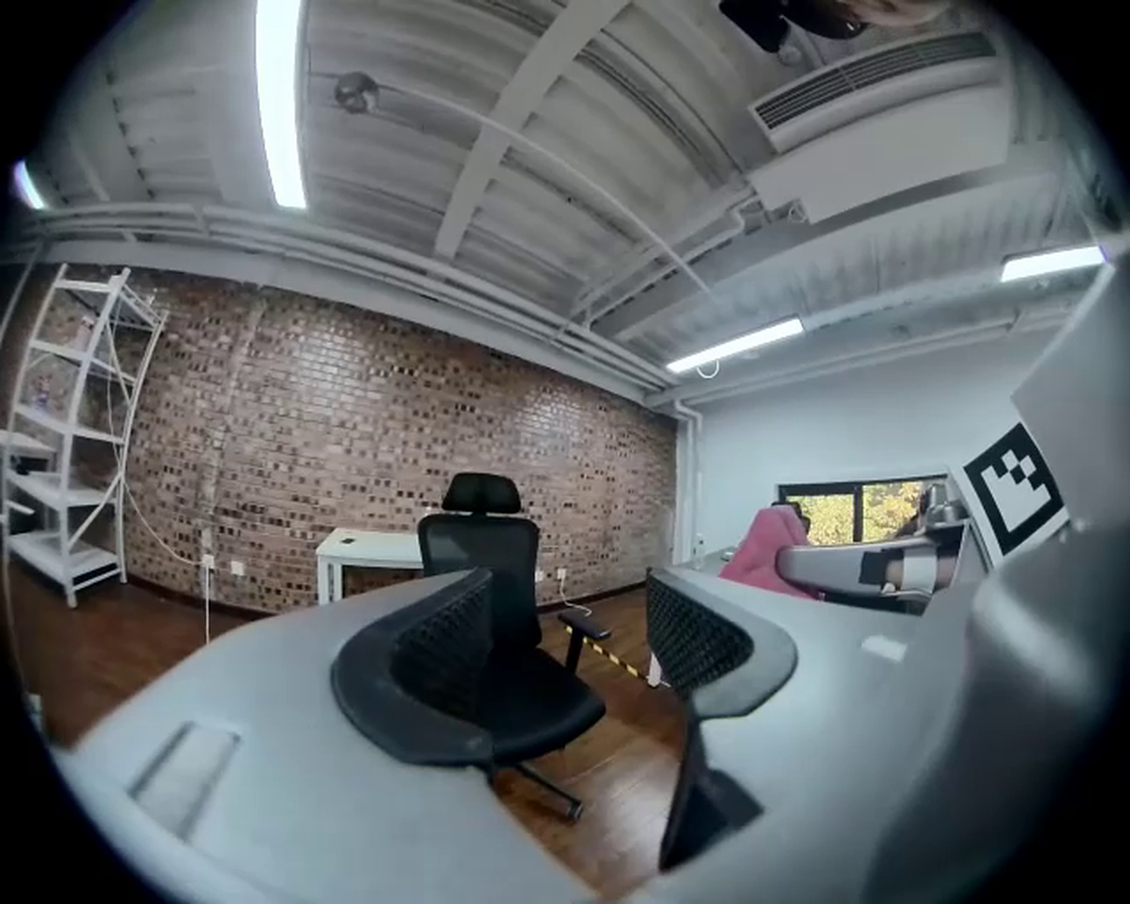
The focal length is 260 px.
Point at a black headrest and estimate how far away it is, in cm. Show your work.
Position in the image: (484, 495)
Edges: (446, 490), (518, 496)
Apparent size = √((518 - 446)² + (496 - 490)²) = 72 px
True size ≈ 30.8 cm
Distance from the camera = focal length × true size / apparent size = 260 × 30.8 / 72 = 111.2 cm
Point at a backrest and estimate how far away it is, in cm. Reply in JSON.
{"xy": [452, 541], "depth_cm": 95.9}
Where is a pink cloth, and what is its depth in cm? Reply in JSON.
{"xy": [774, 528], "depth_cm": 16.7}
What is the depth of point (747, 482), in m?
2.812
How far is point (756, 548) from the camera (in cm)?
16.6
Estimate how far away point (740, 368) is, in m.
2.424
